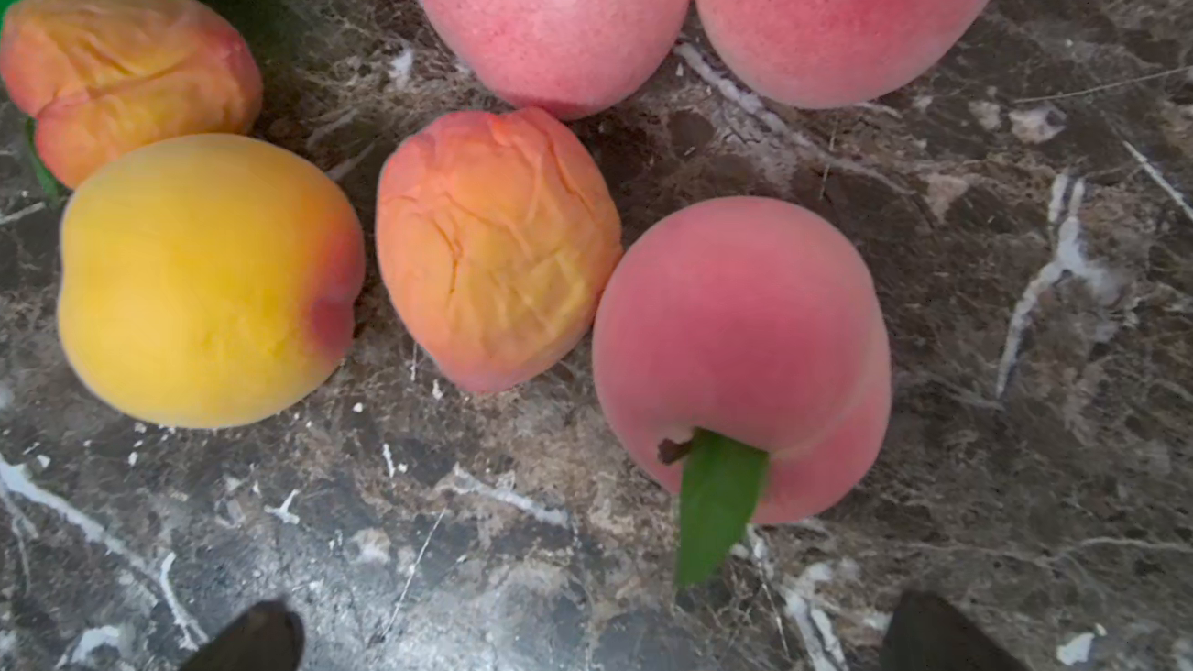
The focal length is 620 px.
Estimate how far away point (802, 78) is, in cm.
17.1
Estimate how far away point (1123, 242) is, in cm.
19.2
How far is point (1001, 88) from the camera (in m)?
0.206
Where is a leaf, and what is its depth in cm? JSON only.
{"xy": [725, 467], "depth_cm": 13.6}
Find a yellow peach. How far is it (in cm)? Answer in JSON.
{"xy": [212, 237], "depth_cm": 15.9}
